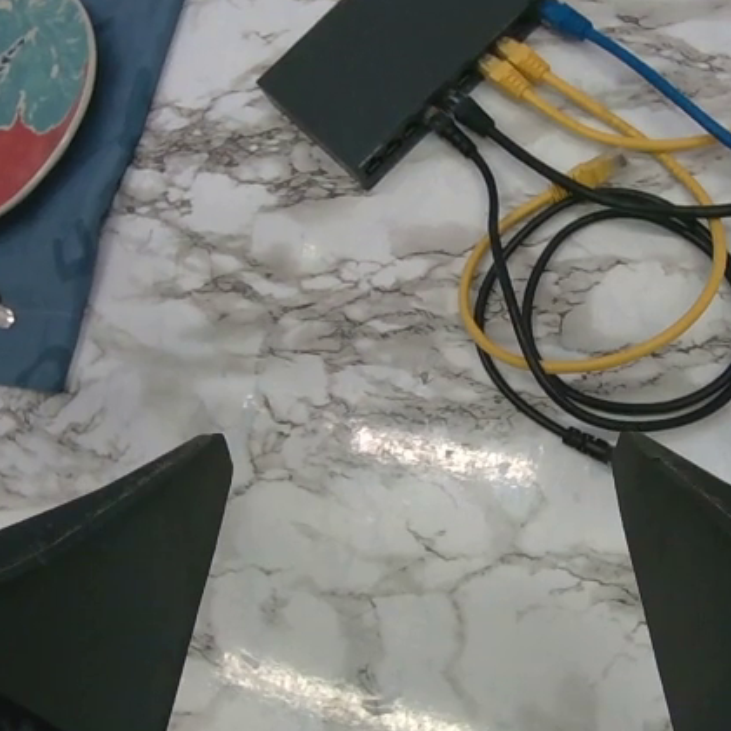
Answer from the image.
Prompt: Please say distance from gripper finger tip until the yellow plug at (519, 53).
Response: Roughly 30.6 centimeters.

